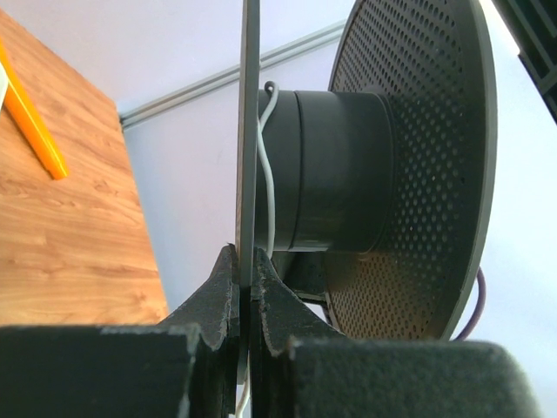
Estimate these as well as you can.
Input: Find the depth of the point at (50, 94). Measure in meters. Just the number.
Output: 0.643
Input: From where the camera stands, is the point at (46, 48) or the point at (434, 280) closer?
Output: point at (434, 280)
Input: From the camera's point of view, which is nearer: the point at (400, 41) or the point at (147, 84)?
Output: point at (400, 41)
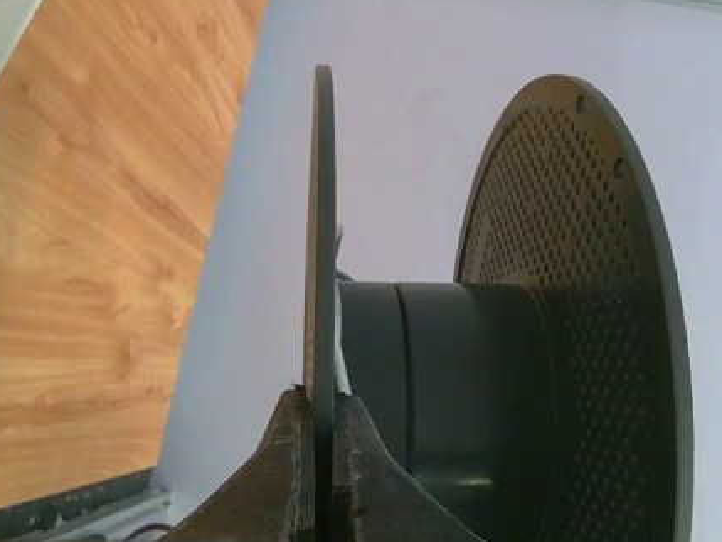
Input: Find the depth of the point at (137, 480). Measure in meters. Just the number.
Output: 0.765
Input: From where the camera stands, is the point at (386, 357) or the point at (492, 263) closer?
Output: point at (386, 357)
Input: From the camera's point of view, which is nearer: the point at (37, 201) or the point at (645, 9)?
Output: point at (37, 201)
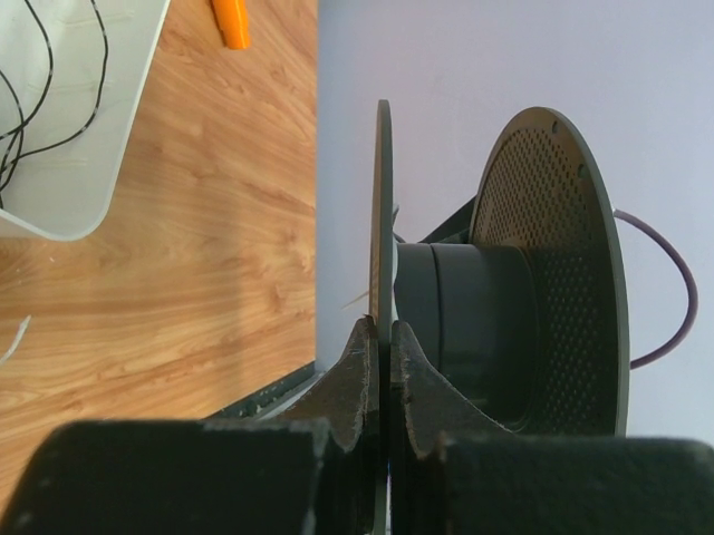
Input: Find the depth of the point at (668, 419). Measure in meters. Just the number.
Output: 0.759
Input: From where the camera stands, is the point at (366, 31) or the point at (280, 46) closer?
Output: point at (280, 46)
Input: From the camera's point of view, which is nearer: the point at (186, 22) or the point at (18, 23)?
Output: point at (18, 23)
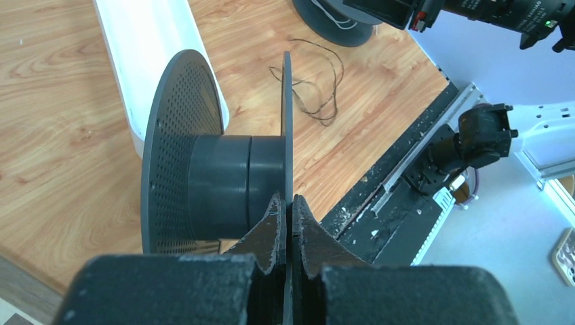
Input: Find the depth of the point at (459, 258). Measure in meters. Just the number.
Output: 0.521
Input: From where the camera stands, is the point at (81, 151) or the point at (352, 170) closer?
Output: point at (81, 151)
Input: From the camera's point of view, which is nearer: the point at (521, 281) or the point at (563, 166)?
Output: point at (521, 281)
